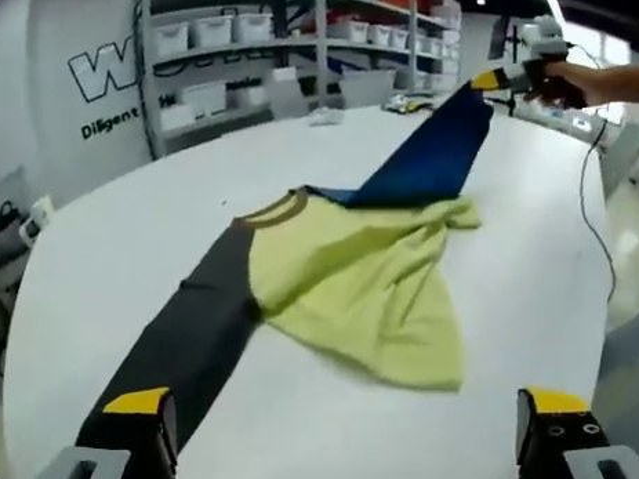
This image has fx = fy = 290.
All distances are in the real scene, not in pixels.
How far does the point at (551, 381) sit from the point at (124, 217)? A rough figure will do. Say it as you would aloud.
Seventy-three centimetres
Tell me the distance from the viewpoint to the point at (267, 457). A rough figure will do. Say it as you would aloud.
Sixteen centimetres
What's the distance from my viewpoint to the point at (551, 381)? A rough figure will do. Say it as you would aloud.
Eighteen centimetres
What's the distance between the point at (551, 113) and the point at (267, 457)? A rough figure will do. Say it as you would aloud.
Three hundred eighty-three centimetres
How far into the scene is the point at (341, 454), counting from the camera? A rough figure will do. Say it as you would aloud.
Sixteen centimetres
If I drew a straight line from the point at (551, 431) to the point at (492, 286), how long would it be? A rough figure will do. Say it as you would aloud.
Twenty-seven centimetres
